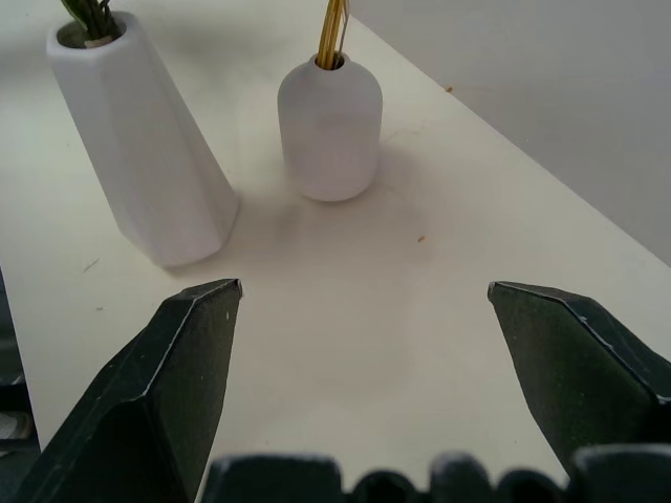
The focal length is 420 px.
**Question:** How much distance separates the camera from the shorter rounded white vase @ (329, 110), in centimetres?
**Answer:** Roughly 24.7 centimetres.

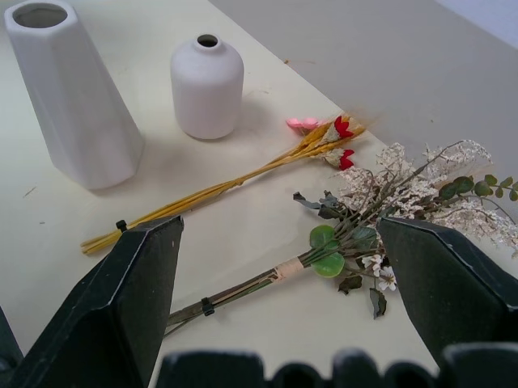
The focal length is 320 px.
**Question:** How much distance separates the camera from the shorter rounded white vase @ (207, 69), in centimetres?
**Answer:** Roughly 32.0 centimetres.

